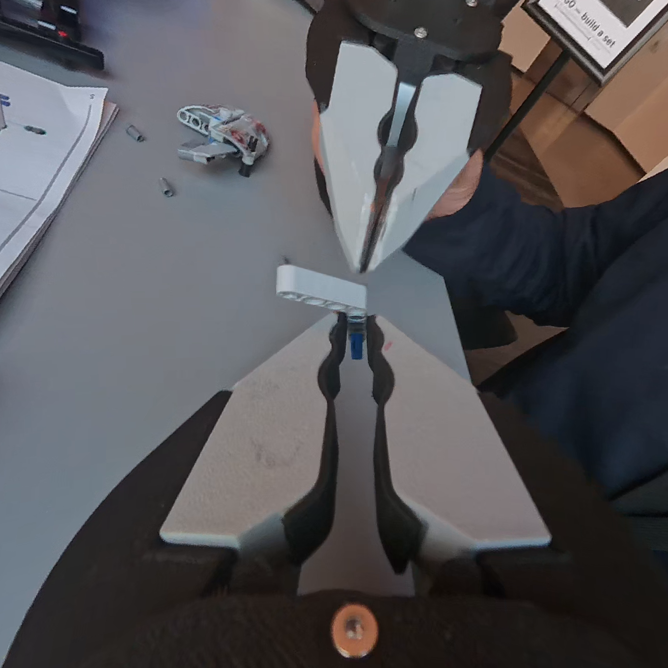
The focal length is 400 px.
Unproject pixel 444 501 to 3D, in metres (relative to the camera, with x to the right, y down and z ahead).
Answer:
(0.020, 0.030, 0.067)

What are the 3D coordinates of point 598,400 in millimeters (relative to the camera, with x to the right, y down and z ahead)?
(171, 44, 241)

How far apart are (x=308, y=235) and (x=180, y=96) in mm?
141

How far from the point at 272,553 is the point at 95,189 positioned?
0.215 m

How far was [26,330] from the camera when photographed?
159mm

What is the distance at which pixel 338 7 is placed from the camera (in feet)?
0.589

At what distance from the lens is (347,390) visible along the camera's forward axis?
0.204 meters

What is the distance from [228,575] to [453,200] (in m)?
0.230

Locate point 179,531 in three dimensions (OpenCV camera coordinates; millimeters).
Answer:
(-25, 33, 65)

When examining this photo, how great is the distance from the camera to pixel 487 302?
355 mm

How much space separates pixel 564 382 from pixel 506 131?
0.924 meters

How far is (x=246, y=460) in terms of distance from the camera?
78mm

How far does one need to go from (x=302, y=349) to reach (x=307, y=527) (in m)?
0.051

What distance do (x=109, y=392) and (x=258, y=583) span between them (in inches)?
4.95

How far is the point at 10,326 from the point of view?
0.518ft

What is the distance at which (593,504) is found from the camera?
0.065 metres

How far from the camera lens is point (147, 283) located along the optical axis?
194 mm

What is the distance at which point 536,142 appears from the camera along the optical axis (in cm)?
374.4
